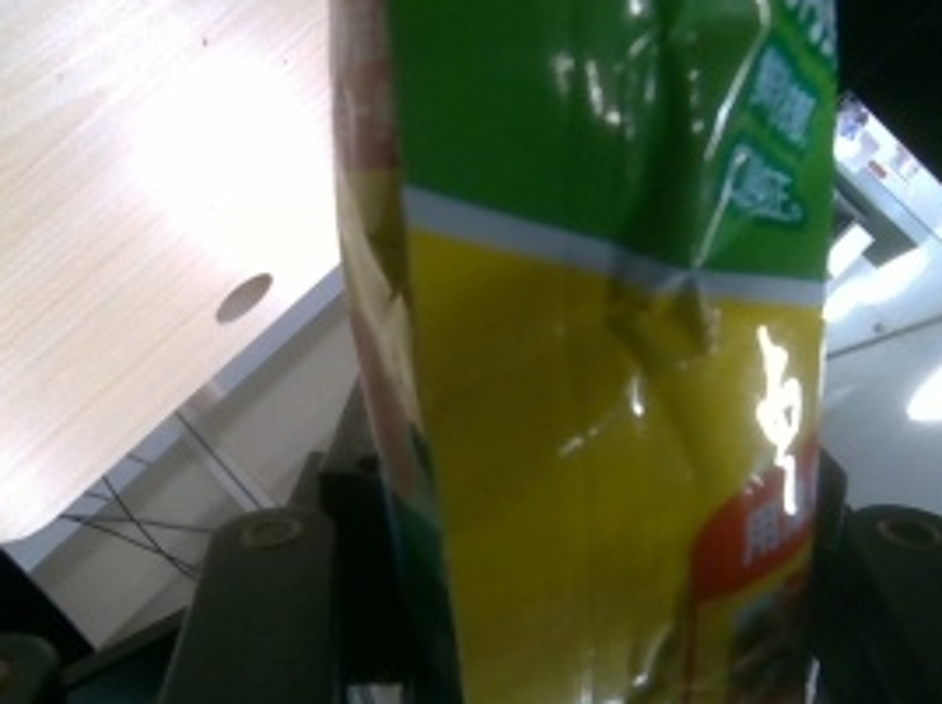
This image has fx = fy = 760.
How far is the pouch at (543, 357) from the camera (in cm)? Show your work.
Real size ≈ 3.9 cm
Edges: (362, 357), (821, 357)
Size in the image = 821 − 362 = 459 px
Depth = focal length × real size / size in the image = 760 × 3.9 / 459 = 6.5 cm
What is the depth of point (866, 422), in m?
2.95
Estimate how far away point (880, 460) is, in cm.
288.0
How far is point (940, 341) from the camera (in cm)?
276.6
